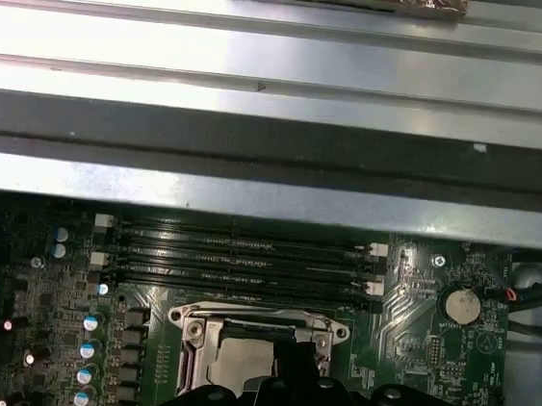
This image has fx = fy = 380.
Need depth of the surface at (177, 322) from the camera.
The surface at (177, 322) sits about 21.2 cm away.
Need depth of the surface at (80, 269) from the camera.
The surface at (80, 269) sits about 21.5 cm away.
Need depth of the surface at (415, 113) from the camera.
The surface at (415, 113) sits about 24.8 cm away.
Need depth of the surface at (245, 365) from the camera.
The surface at (245, 365) sits about 20.5 cm away.
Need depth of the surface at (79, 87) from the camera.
The surface at (79, 87) sits about 24.8 cm away.
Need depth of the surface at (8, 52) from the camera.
The surface at (8, 52) sits about 24.8 cm away.
